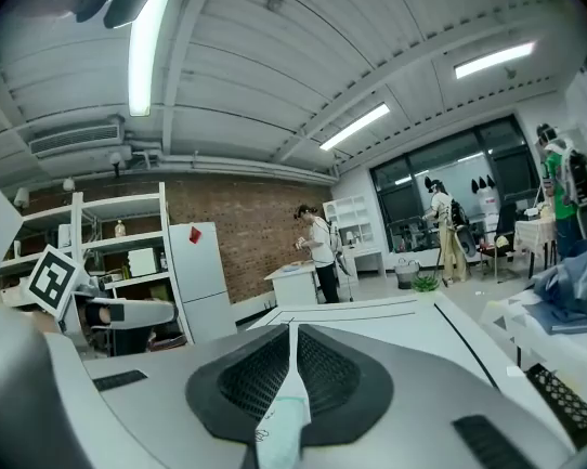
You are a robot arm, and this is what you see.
Is the point at (261, 126) or is the point at (155, 342) the farther one from the camera?
=> the point at (261, 126)
Is the point at (214, 172) or is the point at (437, 324) the farther one from the camera?
=> the point at (214, 172)
Is the point at (263, 261) or is the point at (299, 172) the farther one from the camera?
=> the point at (299, 172)
The point at (218, 281) — depth?
=> 173 cm
What is the true 3D distance from the point at (155, 342) to the point at (218, 281)?
=> 91 cm
